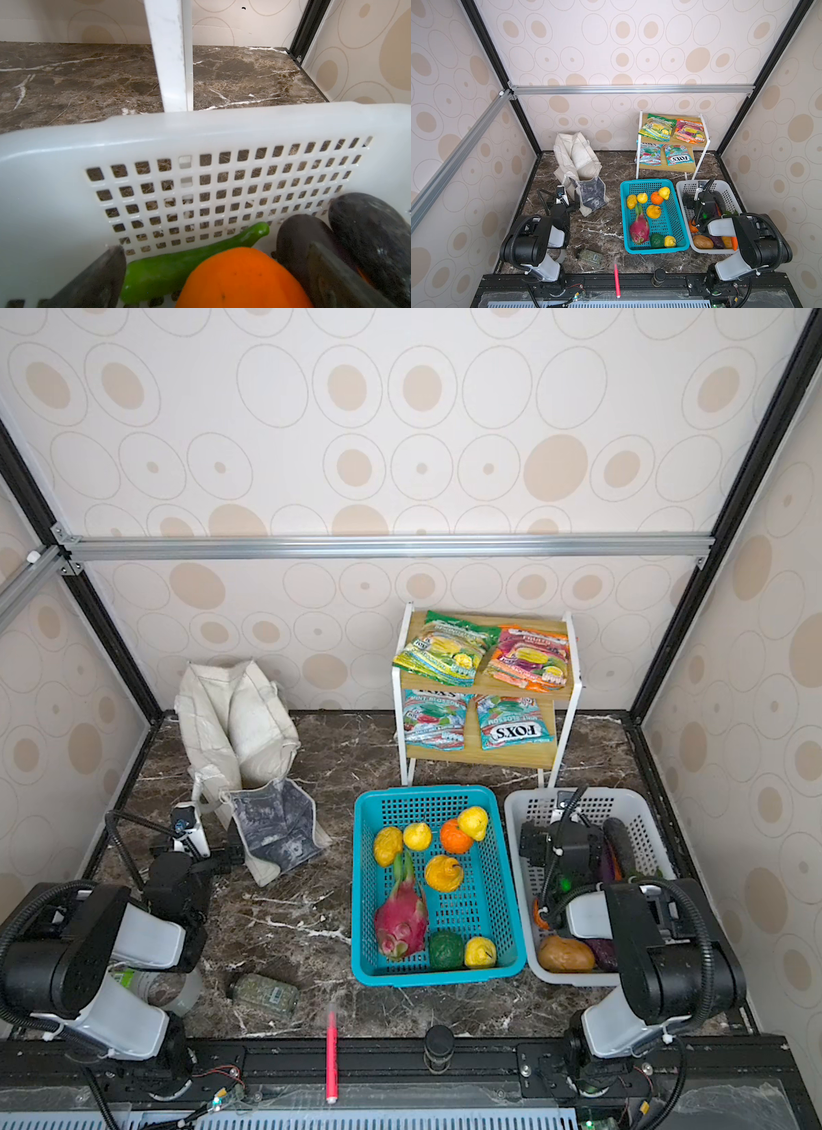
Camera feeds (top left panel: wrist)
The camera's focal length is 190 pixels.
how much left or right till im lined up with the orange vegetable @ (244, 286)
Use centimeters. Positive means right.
1.4
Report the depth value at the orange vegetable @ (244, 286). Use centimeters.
8.3
